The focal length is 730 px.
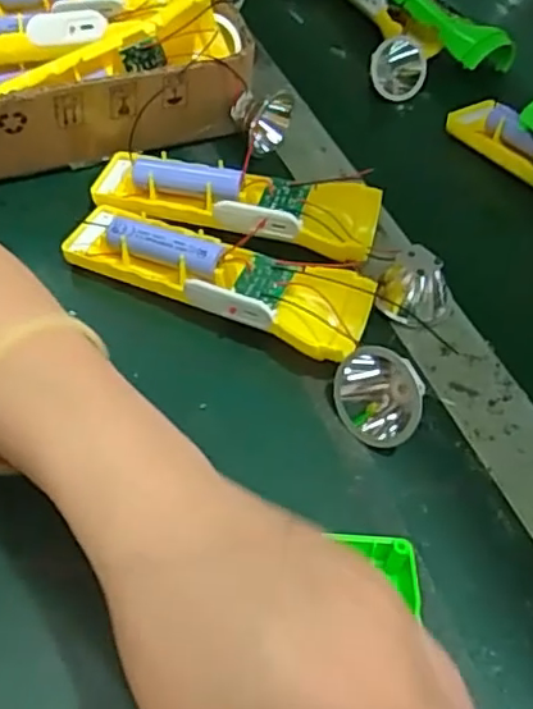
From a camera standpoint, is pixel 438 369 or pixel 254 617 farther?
pixel 438 369

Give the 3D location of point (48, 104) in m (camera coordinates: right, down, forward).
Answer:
(-0.125, -0.144, 0.398)

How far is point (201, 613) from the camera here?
196mm

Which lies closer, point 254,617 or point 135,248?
point 254,617

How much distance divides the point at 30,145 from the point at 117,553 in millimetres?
294

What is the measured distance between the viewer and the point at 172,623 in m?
0.20

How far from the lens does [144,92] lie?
16.41 inches

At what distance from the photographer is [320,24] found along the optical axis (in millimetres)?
658

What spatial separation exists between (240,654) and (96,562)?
0.05 meters

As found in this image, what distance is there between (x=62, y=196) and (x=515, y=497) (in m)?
0.31

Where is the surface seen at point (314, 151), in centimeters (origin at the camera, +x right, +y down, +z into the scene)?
(3.0, -13.7, 48.3)

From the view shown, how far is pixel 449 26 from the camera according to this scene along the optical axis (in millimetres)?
539

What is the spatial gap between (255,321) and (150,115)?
0.533 ft

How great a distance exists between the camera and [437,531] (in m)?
0.33

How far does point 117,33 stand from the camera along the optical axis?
0.41 meters

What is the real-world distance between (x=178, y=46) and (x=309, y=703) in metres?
0.36

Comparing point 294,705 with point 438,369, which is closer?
point 294,705

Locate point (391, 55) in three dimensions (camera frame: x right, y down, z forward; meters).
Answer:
(0.089, -0.218, 0.523)

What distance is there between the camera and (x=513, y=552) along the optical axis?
12.73 inches

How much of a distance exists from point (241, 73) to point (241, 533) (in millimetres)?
318

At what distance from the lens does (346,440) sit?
0.35m
